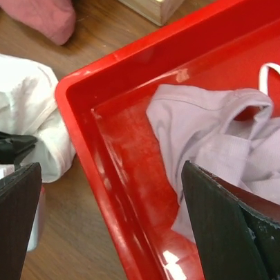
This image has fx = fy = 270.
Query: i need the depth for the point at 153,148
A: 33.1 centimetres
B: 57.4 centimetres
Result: A
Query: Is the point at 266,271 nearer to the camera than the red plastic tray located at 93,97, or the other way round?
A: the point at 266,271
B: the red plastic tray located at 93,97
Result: A
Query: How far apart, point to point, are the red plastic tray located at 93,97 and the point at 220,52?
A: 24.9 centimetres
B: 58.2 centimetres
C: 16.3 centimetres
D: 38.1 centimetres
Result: C
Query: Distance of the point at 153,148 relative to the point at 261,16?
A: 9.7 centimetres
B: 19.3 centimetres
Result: B
